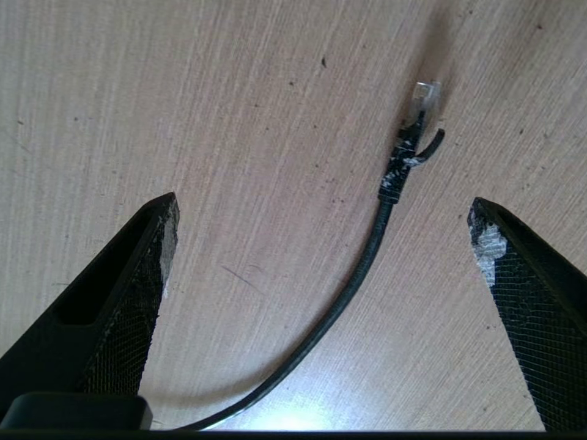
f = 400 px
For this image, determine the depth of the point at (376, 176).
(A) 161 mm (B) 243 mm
A
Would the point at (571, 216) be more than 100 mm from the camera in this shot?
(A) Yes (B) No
A
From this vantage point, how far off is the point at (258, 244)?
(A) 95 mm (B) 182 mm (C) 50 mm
B
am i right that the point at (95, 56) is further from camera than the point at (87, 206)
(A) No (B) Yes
A
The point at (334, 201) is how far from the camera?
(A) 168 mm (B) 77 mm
A
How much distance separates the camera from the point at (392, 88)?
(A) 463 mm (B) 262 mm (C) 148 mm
C
